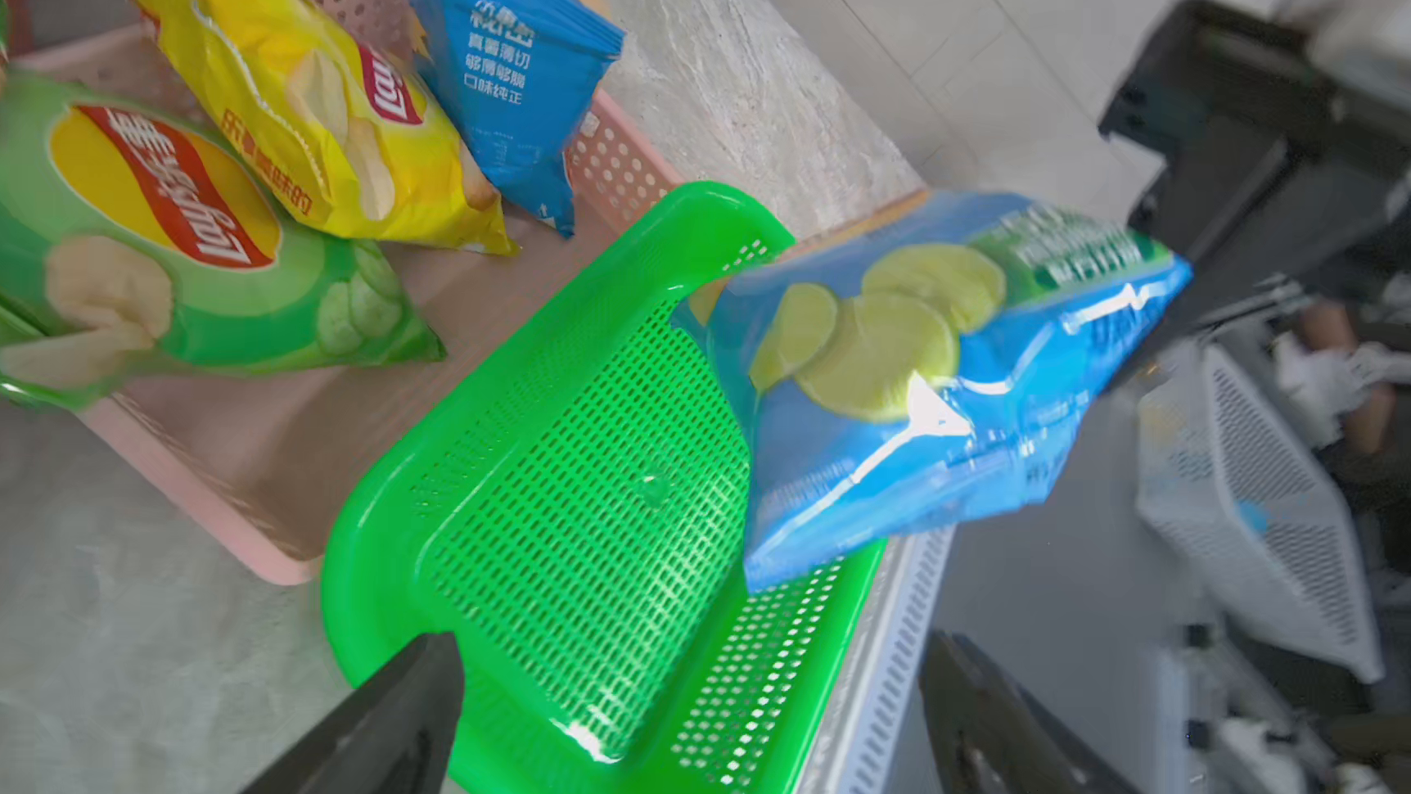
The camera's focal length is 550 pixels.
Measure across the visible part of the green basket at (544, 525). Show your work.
Real size ≈ 26.0 cm
Edge pixels: (482, 364), (818, 722)
Size in pixels = √((818 - 482)² + (722 - 364)²) = 491 px
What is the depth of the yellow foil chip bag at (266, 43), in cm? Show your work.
Real size ≈ 6.0 cm
Edge pixels: (199, 100), (312, 5)
Size in pixels = √((312 - 199)² + (100 - 5)²) = 148 px
Depth = focal length · real size / size in pixels = 550 · 6.0 / 148 = 22.3 cm
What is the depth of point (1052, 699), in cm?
52.4
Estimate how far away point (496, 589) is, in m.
0.333
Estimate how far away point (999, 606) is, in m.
0.533
